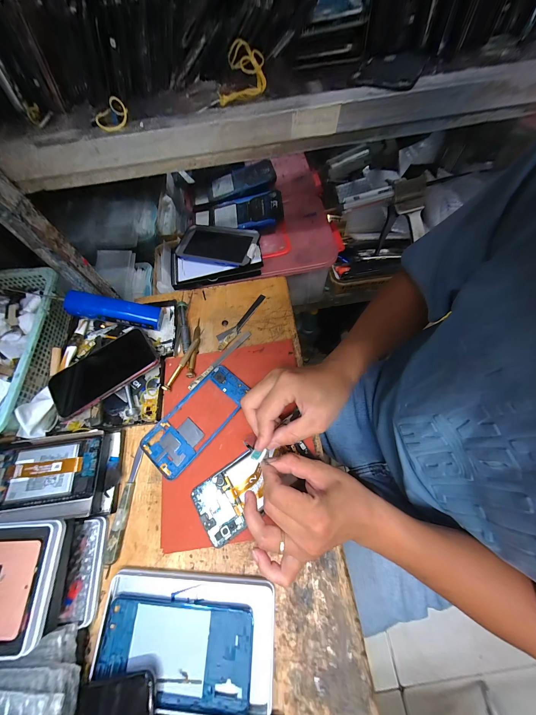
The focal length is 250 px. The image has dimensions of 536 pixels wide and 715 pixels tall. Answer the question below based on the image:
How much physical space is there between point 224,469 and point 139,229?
63.5cm

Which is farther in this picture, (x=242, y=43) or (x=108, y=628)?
(x=108, y=628)

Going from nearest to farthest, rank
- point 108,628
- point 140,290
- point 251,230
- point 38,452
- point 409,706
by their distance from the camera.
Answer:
point 108,628 < point 38,452 < point 251,230 < point 140,290 < point 409,706

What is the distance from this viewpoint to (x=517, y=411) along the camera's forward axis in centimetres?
21.9

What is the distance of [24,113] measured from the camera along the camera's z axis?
26.0 centimetres

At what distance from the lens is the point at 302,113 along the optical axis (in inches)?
9.59

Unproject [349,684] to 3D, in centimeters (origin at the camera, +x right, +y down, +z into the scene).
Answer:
(7.9, 31.6, 23.9)

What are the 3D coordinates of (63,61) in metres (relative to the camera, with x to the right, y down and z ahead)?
(-0.199, -0.288, 0.240)

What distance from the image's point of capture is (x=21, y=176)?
0.856 feet

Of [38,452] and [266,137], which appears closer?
[266,137]

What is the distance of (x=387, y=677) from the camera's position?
702 millimetres

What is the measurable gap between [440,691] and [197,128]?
1.327 m

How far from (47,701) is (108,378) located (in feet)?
1.390

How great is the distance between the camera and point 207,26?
22.5 centimetres

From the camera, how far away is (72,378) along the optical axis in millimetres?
479

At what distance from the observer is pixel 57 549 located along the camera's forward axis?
247mm

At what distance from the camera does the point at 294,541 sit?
236 mm

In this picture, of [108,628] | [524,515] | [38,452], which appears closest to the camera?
[524,515]

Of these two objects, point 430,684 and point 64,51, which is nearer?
point 64,51

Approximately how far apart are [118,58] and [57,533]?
46.4 cm

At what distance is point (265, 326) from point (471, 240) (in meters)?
0.273

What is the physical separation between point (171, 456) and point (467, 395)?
0.358 meters

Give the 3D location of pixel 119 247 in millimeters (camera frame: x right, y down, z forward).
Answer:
(-361, -269, 601)
